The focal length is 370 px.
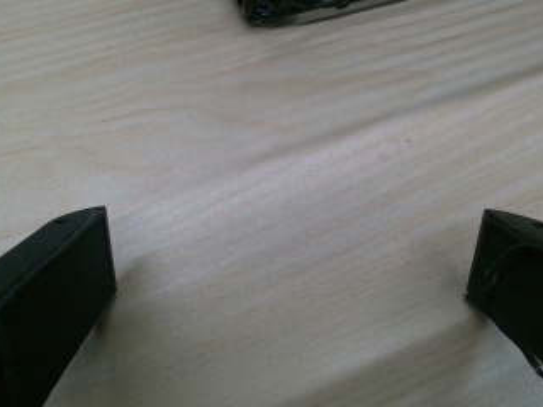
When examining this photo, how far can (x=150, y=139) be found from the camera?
12.0 centimetres

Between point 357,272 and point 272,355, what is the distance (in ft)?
0.104

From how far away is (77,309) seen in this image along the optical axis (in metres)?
0.070

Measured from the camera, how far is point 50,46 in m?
0.138

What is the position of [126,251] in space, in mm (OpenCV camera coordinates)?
(-41, 14, 103)

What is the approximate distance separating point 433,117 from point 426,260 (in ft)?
0.168

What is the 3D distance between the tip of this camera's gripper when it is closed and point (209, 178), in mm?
29

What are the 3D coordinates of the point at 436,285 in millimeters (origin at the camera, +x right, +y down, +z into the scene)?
(45, 22, 101)

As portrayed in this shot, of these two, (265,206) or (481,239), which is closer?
(481,239)

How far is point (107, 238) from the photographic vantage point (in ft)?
0.264

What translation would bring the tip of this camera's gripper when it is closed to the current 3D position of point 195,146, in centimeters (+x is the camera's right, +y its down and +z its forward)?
(-3.0, -2.6, 0.5)

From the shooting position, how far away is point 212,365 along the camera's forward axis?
91mm

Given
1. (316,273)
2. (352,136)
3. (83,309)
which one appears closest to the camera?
(83,309)

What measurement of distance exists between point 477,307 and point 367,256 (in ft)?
0.098

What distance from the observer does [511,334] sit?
0.248 ft

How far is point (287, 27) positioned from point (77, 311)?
0.125 m

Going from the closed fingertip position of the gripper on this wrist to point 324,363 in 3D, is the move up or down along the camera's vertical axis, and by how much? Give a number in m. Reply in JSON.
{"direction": "down", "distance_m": 0.032}

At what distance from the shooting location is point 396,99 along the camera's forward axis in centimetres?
13.0

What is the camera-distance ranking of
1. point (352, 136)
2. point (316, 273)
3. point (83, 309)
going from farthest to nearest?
point (352, 136), point (316, 273), point (83, 309)

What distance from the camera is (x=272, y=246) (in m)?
0.105

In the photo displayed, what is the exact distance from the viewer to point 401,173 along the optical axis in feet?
0.381

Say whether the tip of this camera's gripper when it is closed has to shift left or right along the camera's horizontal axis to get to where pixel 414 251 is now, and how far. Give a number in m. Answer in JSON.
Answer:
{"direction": "right", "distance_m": 0.035}

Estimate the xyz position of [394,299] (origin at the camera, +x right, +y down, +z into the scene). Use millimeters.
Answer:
(33, 25, 99)

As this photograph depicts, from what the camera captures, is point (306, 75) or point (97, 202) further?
point (306, 75)

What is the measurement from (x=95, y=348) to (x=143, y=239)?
30 mm

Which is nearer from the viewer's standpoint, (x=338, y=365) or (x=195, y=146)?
(x=338, y=365)

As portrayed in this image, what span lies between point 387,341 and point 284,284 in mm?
30
